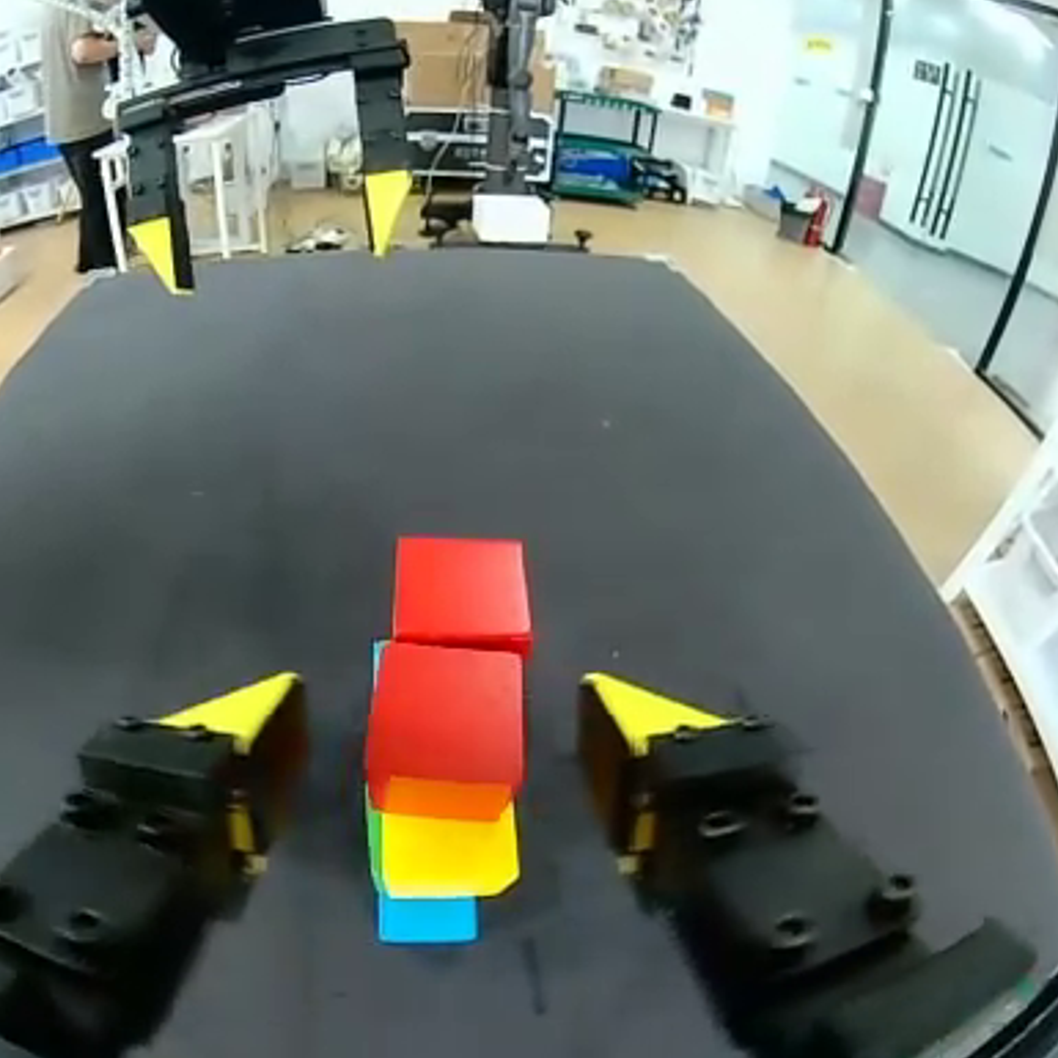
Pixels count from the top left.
Would the red cube at (460, 589) make it through a 5 centimetres-wide passage? Write 1 for yes and 0 for no. Answer: 1
In this picture, how far from the camera is the red cube at (460, 589)? Answer: 13 centimetres
